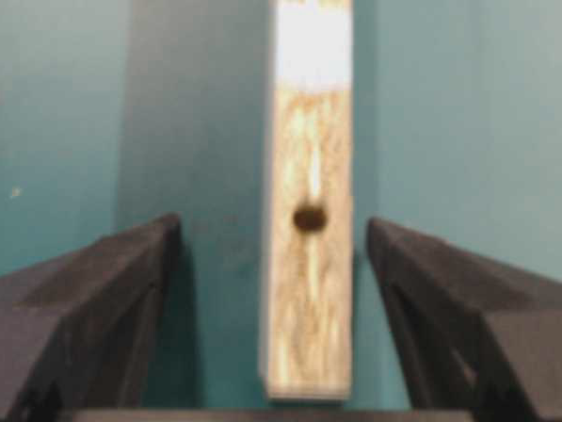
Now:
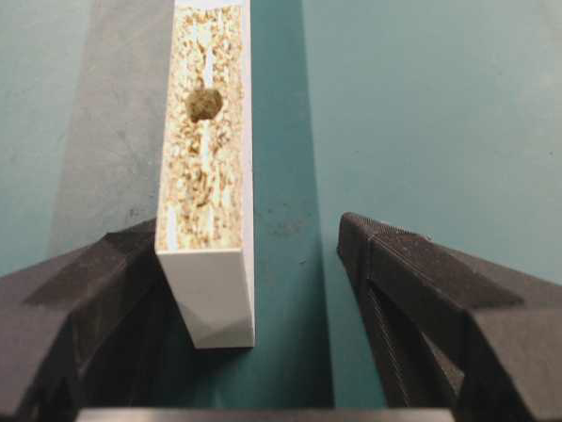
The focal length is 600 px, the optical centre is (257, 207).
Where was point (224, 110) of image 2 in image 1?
[332, 226]
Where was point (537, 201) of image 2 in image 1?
out of view
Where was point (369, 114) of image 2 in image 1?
[437, 133]
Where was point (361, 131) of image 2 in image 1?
[427, 153]
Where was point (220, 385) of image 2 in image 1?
[279, 406]
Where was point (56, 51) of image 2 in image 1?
[109, 16]
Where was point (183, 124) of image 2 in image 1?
[290, 241]
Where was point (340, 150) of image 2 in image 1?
[404, 173]
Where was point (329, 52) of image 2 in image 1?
[403, 50]
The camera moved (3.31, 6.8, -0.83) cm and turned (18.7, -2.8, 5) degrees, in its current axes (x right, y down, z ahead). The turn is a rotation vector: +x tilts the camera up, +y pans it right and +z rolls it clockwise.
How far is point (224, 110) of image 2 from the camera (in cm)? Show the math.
In image 1: (332, 226)
Lens distortion: small
Without the rotation = (332, 226) rotated by (-18.7, 2.8, -5) degrees = (379, 423)
Parallax in y = 423 - 110 = 313 px
Pixels from centre = 423 - 207 = 216 px
Depth = (focal length · move down - pixels from centre · move ahead) / parallax = (600 · 6.8 - 216 · (-0.83)) / 313 = (4080 - (-179.28)) / 313 = 4259.28 / 313 = 13.6 cm
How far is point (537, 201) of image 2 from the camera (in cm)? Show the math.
In image 1: out of view, so can't triangulate
Depth ≈ 18.9 cm
